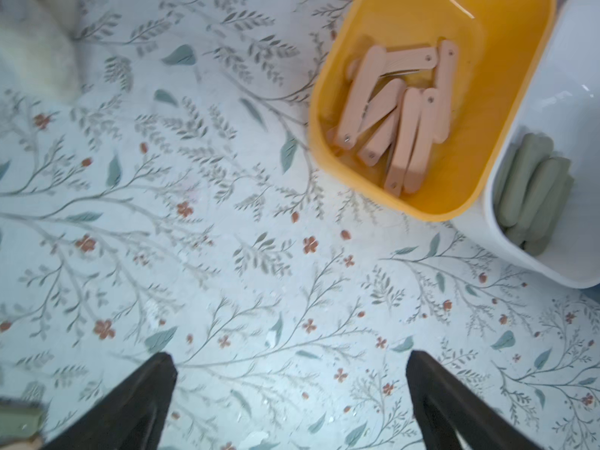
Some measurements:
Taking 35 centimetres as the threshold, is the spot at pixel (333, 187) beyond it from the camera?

no

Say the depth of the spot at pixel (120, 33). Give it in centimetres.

roughly 22.3 centimetres

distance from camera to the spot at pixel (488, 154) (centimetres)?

roughly 22.0 centimetres

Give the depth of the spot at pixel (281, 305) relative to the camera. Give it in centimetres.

roughly 25.3 centimetres

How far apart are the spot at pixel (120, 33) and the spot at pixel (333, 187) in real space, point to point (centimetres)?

roughly 23.5 centimetres

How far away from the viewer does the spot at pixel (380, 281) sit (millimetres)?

roughly 267 millimetres

